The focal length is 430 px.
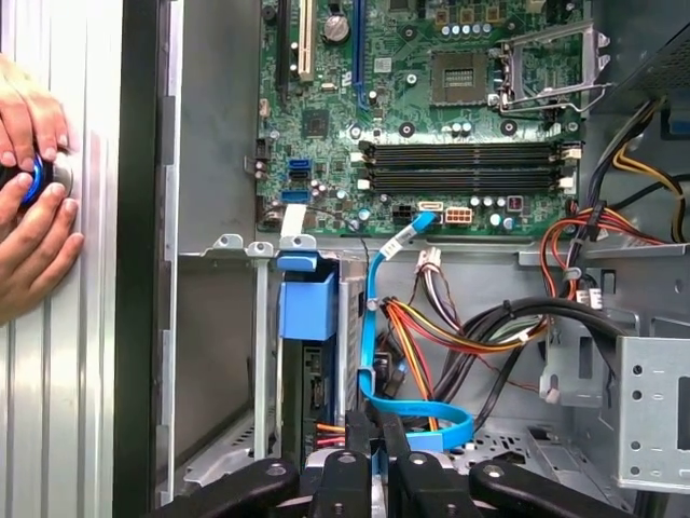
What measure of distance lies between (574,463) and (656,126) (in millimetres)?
244

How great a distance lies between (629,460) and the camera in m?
0.168

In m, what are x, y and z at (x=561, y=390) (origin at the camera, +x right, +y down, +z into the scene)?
(0.137, 0.079, 0.268)

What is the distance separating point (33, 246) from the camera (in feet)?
1.209

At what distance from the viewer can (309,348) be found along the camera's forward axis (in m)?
0.199

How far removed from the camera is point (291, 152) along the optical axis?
1.119 ft

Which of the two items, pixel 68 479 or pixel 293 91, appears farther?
pixel 68 479

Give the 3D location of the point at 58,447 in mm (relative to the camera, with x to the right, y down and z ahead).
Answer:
(-272, 174, 401)

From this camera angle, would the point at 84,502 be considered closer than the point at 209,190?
No

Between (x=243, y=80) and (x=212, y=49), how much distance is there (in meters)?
0.043

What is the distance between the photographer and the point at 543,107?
0.975 ft

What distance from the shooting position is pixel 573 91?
288 millimetres

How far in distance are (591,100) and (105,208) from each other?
1.341 feet

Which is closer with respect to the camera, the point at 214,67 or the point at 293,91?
the point at 214,67

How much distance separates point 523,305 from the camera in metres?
0.267

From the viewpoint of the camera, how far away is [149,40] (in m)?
0.190

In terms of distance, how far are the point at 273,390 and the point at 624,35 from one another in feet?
0.964
